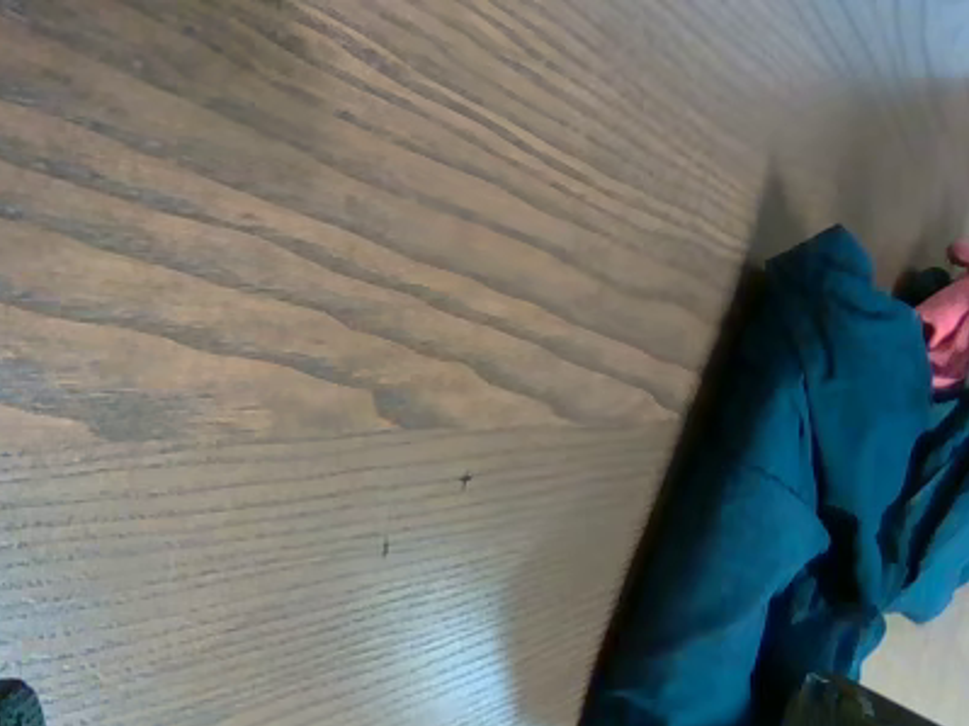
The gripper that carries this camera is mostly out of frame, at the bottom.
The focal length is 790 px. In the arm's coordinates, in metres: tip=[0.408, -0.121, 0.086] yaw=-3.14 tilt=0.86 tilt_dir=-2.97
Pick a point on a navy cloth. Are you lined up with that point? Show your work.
Navy cloth: pixel (860, 486)
Where the gripper would land if lowered vertically: (48, 503)
Offset right in the picture: about 0.351 m
Offset up in the picture: about -0.081 m (measured parallel to the ground, though from here the point appears above the landing spot)
Picture right, in the arm's axes = (cos(yaw), sin(yaw)) = (cos(-3.14), sin(-3.14)) = (-1.000, -0.002)
Picture up, in the arm's axes = (-sin(yaw), cos(yaw)) = (0.002, -1.000)
Move = offset right * picture right + offset up * picture up = 0.351 * (-1.000, -0.002) + (-0.081) * (0.002, -1.000) = (-0.351, 0.080) m
Target = tip + move = (0.408, -0.121) + (-0.351, 0.080) = (0.057, -0.041) m
Length of the move = sqrt((-0.351)^2 + 0.080^2) = 0.360 m
Lined up (within 0.02 m)? 0.360 >= 0.02, so no
